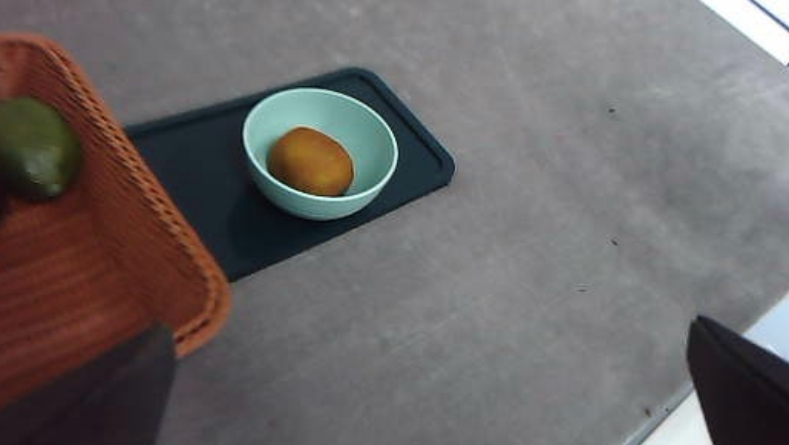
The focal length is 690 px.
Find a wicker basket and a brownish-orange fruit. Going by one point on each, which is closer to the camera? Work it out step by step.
Wicker basket: at (25, 295), depth ≈ 44.2 cm
Brownish-orange fruit: at (311, 161), depth ≈ 53.9 cm
Comparison: 44.2 < 53.9
Closer: wicker basket
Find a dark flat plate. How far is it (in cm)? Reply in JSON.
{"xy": [201, 174], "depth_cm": 55.8}
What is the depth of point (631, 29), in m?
0.92
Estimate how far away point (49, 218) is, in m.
0.48
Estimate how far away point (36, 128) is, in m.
0.46
